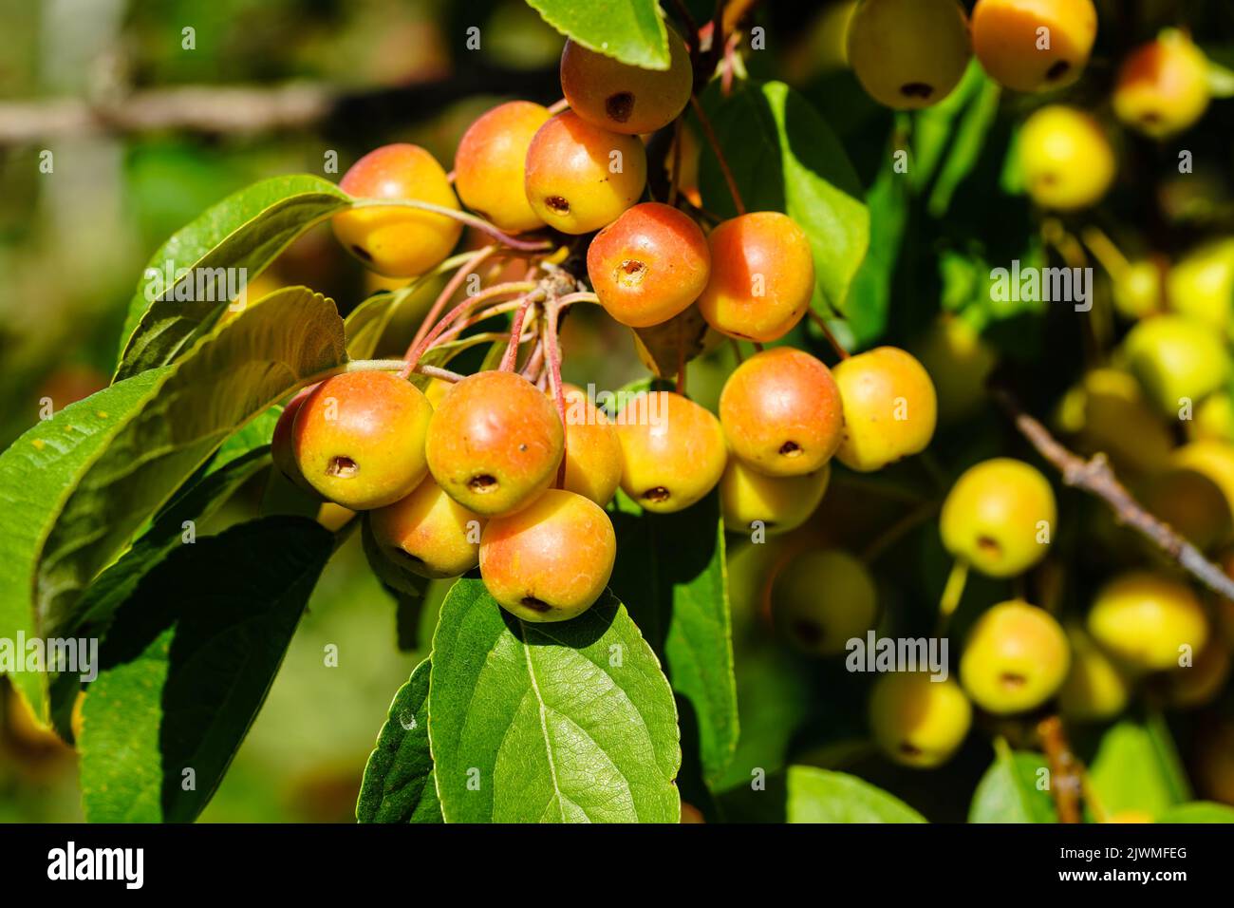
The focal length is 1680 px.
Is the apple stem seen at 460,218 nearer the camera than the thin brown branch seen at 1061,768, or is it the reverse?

It's the apple stem.

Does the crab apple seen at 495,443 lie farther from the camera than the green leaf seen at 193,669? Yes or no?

No.

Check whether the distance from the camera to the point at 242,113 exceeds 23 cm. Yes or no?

Yes.

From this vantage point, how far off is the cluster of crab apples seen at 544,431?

It's roughly 24.0 cm from the lens.

